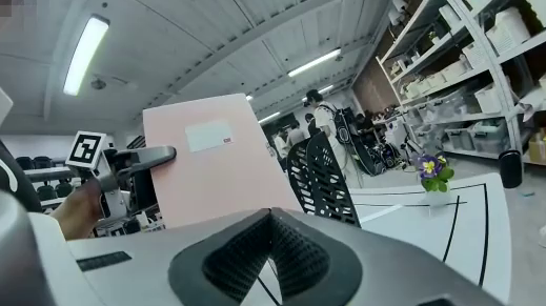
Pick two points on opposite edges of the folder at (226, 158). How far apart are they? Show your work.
Actual size ≈ 23.0 cm
Opposite edges: (151, 171), (269, 151)
Apparent size = √((269 − 151)² + (171 − 151)²) = 120 px
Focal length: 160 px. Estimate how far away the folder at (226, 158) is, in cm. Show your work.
Distance = focal length × actual size ÷ apparent size = 160 × 23.0 ÷ 120 = 30.7 cm
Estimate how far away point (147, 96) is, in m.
2.644
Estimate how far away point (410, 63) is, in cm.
198.1
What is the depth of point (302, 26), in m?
2.577
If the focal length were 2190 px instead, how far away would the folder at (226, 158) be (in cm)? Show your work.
Distance = focal length × actual size ÷ apparent size = 2190 × 23.0 ÷ 120 = 419.8 cm
